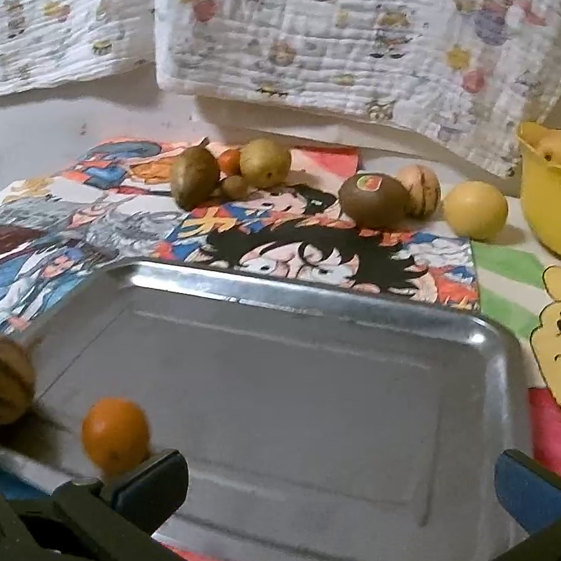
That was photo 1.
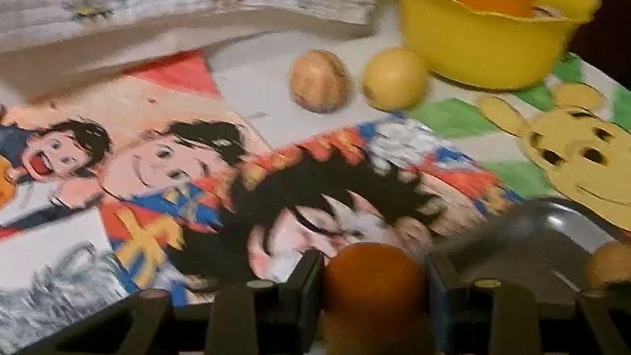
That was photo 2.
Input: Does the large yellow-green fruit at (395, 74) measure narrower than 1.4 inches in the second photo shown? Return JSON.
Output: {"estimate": false}
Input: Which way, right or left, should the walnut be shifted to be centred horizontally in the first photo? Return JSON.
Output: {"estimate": "left"}
